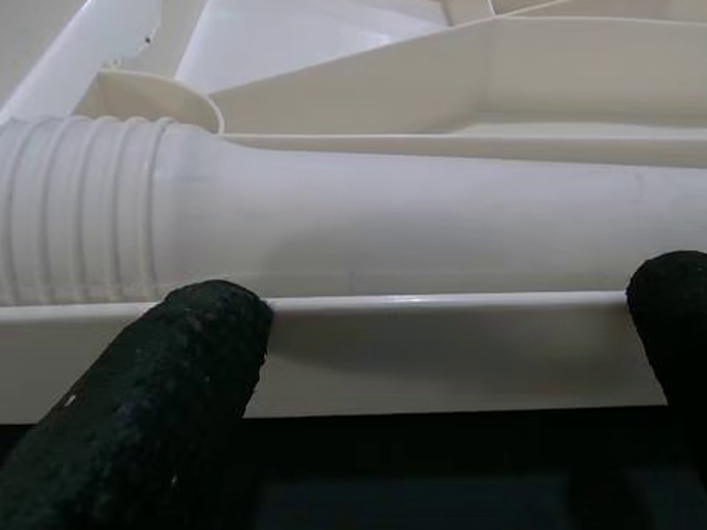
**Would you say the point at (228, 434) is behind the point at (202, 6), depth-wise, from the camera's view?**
no

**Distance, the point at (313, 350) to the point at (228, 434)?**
The real-world distance between the point at (313, 350) and the point at (228, 434) is approximately 2.9 centimeters.

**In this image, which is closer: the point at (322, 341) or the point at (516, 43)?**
Comparing the point at (322, 341) with the point at (516, 43), the nearer to the camera is the point at (322, 341).

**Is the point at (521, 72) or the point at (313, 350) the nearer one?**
For the point at (521, 72) versus the point at (313, 350), closer to the camera is the point at (313, 350).

